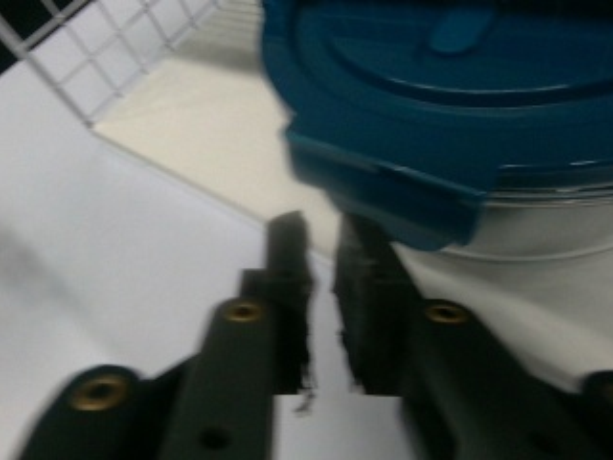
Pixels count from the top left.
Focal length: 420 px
Q: Say the depth of the spot at pixel column 136, row 334. Roughly is fine. Spell it out.
A: Eighteen centimetres.
Q: Please tell me the depth of the spot at pixel column 280, row 186 as seen from the camera. Roughly is fine. Spell it out.
A: Nineteen centimetres.
Q: Estimate the camera's range to the spot at pixel column 102, row 100. Roughly is fine. Spell it out.
A: Thirty centimetres.
Q: Which object, the spot at pixel column 62, row 349 or the spot at pixel column 213, row 50, has more distance to the camera?
A: The spot at pixel column 213, row 50.
Q: Which of these is closer to the viewer: the spot at pixel column 161, row 167 or the spot at pixel column 294, row 365?
A: The spot at pixel column 294, row 365.
